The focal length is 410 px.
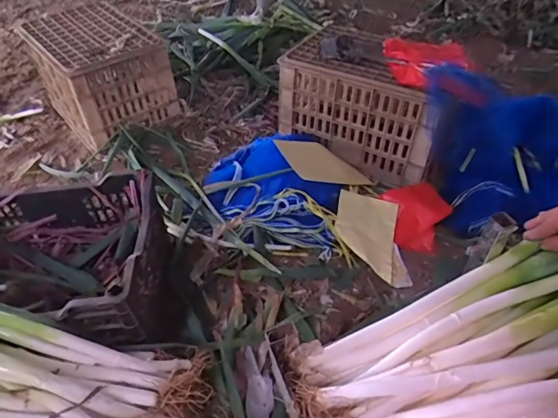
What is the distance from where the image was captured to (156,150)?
1.317 m

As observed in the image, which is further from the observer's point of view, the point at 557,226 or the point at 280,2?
the point at 280,2

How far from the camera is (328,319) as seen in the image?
3.038 ft

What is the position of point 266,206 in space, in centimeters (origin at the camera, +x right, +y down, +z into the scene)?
(-3.2, -0.6, 106.4)

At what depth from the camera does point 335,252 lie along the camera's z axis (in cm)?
103.8

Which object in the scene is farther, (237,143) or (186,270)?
(237,143)

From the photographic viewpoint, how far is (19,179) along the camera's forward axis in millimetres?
1279

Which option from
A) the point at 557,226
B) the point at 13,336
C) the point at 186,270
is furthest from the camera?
the point at 186,270

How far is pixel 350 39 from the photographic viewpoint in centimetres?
120.5

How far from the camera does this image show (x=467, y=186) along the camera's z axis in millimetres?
1102

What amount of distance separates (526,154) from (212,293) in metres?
0.915

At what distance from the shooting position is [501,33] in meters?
2.098

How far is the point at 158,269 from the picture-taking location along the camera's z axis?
2.892 ft

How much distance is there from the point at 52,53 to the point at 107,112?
0.744ft

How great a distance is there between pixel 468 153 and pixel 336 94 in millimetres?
418

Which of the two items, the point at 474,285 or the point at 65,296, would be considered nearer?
the point at 474,285

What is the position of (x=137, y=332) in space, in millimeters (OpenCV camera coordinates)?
(-258, 225, 743)

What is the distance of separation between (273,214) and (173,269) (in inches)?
11.13

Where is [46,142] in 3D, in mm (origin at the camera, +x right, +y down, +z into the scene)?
(-794, -228, 1396)

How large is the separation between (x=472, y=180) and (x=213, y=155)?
78.8 cm

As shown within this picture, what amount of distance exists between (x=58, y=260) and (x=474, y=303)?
0.845 metres

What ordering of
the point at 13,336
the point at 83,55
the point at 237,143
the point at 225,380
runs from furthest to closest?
the point at 237,143 > the point at 83,55 > the point at 225,380 > the point at 13,336

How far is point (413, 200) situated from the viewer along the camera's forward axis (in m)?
1.077
